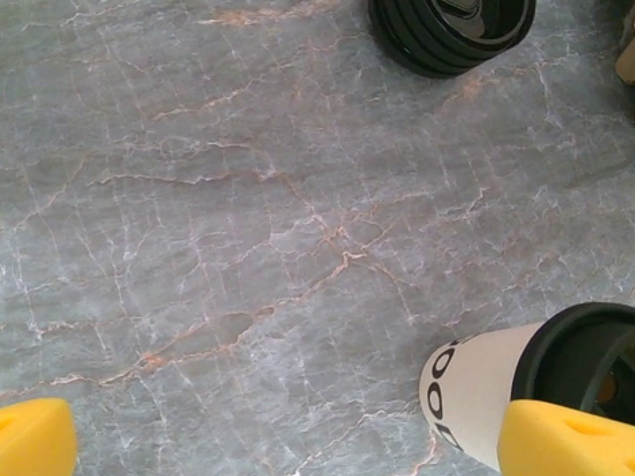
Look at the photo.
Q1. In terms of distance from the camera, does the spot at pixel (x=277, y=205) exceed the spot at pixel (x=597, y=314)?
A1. Yes.

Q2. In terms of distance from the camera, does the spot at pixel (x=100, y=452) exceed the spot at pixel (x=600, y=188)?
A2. No.

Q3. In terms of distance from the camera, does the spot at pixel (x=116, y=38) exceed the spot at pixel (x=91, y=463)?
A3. Yes.

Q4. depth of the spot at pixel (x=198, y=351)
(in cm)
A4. About 27.9cm.

